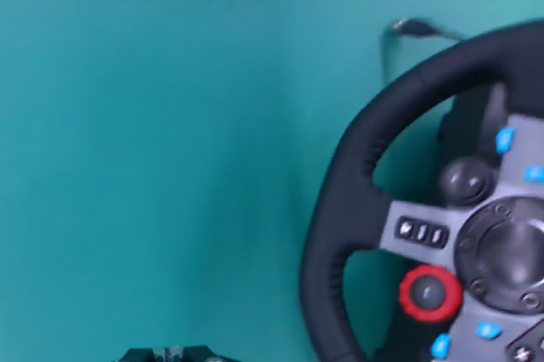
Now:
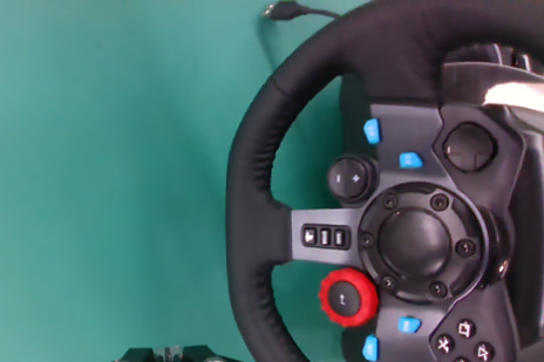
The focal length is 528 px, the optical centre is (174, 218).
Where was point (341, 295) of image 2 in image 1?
[426, 289]
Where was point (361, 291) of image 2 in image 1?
[447, 289]
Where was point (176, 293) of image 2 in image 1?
[227, 262]
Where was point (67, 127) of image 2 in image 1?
[177, 71]
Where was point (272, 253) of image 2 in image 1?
[361, 237]
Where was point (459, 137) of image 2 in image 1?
out of view
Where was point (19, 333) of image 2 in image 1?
[63, 252]
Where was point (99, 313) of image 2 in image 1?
[147, 258]
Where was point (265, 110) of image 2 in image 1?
[398, 98]
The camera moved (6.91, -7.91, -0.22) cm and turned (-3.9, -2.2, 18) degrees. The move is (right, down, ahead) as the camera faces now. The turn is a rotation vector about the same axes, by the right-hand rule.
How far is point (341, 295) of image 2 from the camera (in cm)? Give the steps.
Match in image 1: (426, 289)
Lens distortion: small
Without the rotation = (426, 289) rotated by (3.9, 2.2, -18) degrees = (455, 169)
Disparity in y = 169 − 295 = -126 px
Pixels from centre = 169 − 218 = -49 px
Depth = (focal length × move down − pixels from centre × move ahead) / disparity = (528 × (-7.91) − (-49) × (-0.22)) / (-126) = (-4176.48 − 10.78) / (-126) = -4187.26 / (-126) = 33.2 cm
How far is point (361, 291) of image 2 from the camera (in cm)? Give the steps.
Match in image 1: (447, 289)
Lens distortion: small
Without the rotation = (447, 289) rotated by (3.9, 2.2, -18) degrees = (476, 162)
Disparity in y = 162 − 291 = -129 px
Pixels from centre = 162 − 218 = -56 px
Depth = (focal length × move down − pixels from centre × move ahead) / disparity = (528 × (-7.91) − (-56) × (-0.22)) / (-129) = (-4176.48 − 12.32) / (-129) = -4188.8 / (-129) = 32.5 cm
